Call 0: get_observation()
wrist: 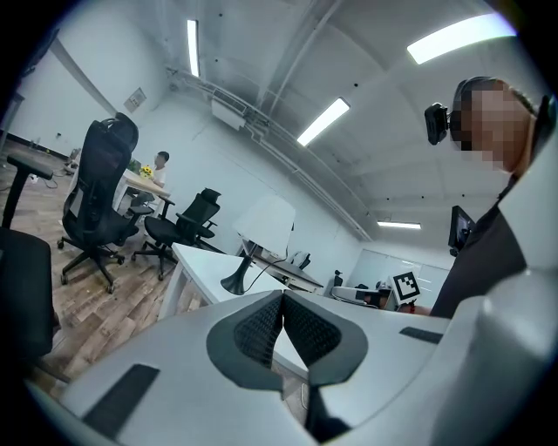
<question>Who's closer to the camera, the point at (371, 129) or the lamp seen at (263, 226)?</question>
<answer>lamp seen at (263, 226)</answer>
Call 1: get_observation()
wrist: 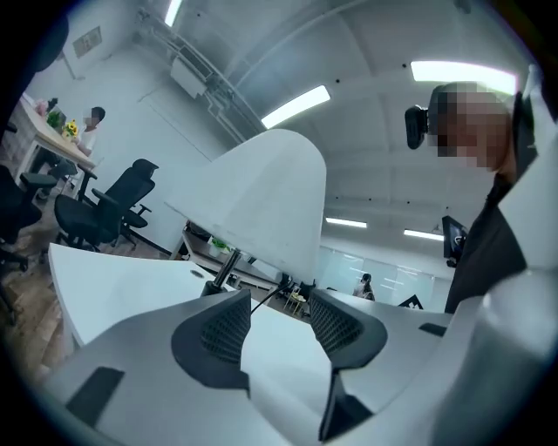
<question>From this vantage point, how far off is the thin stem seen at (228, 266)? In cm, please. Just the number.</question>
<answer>17</answer>
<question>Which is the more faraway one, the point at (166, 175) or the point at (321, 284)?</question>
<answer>point at (321, 284)</answer>
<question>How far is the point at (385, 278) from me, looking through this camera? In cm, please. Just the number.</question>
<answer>310</answer>
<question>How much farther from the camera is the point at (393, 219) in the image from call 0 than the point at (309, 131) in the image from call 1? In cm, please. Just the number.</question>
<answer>88</answer>
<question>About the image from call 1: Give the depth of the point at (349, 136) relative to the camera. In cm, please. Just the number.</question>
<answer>229</answer>
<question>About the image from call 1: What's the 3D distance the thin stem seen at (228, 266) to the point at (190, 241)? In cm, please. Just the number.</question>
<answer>118</answer>
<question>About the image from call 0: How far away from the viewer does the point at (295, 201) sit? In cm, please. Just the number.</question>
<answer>379</answer>
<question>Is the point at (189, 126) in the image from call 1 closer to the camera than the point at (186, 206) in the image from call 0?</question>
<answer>Yes</answer>
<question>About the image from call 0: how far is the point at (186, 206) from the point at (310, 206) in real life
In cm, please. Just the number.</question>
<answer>343</answer>
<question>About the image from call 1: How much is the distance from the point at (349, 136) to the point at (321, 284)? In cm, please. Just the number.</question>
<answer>432</answer>
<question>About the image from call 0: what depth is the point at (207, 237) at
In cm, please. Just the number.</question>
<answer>230</answer>
